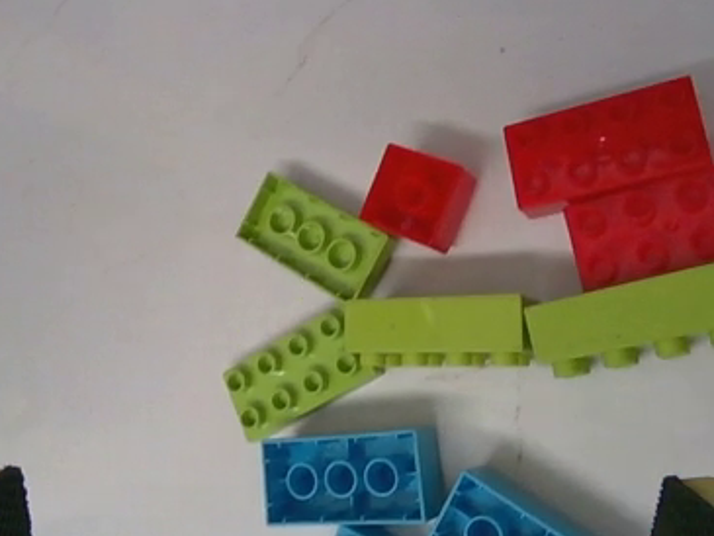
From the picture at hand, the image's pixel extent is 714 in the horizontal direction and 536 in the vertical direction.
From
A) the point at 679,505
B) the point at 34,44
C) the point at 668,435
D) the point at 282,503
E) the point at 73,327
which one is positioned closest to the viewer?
the point at 679,505

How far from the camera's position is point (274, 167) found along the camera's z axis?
1.107ft

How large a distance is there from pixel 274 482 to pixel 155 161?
165 mm

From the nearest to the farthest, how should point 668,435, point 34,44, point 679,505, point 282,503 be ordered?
point 679,505 → point 668,435 → point 282,503 → point 34,44

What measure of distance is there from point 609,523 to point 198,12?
0.29 meters

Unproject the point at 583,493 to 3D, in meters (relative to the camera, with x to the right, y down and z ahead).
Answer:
(0.077, 0.077, 0.267)

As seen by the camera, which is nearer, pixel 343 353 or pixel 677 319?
pixel 677 319

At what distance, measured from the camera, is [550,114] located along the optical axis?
26.9cm

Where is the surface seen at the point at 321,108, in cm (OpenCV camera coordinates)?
(-1.5, -6.9, 33.2)

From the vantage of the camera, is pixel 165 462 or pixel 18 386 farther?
pixel 18 386

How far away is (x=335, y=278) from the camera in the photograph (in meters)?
0.31

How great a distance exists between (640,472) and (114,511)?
8.96 inches

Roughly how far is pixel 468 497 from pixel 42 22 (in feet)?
1.11

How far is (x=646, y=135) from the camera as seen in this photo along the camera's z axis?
254 millimetres

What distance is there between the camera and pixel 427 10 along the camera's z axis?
1.036 feet

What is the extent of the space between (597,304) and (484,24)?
127 mm

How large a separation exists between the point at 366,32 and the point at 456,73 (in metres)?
0.05

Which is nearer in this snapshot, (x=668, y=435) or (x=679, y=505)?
(x=679, y=505)

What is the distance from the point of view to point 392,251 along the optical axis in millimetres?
303

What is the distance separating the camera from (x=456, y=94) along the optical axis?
30.6 cm

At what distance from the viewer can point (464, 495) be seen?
0.885ft

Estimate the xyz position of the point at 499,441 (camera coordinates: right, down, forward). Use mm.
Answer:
(51, 62, 281)

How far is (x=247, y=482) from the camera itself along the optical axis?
1.059 feet
